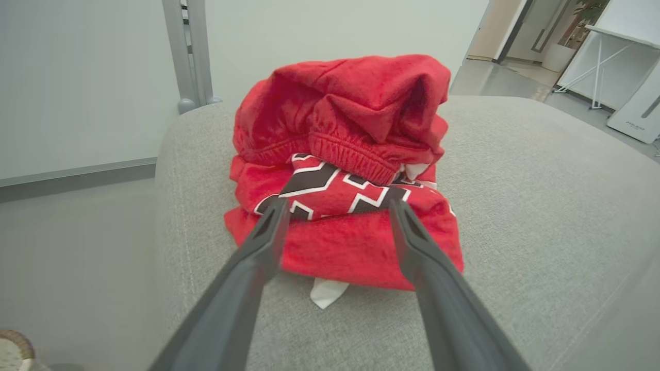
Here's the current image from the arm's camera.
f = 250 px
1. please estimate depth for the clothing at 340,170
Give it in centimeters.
15.6
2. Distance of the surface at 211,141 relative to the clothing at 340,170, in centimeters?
19.7
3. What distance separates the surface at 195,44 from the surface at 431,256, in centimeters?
67.0
